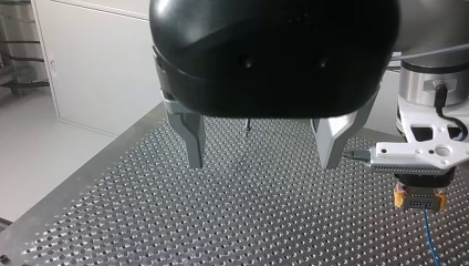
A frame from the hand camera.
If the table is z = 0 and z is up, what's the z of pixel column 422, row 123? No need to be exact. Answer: about 25 cm
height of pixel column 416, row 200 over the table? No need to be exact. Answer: about 13 cm
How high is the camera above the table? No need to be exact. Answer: about 44 cm
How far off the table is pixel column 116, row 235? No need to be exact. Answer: about 0 cm
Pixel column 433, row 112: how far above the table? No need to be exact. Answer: about 26 cm
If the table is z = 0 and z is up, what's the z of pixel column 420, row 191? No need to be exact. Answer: about 15 cm
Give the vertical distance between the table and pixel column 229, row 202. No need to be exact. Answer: about 0 cm
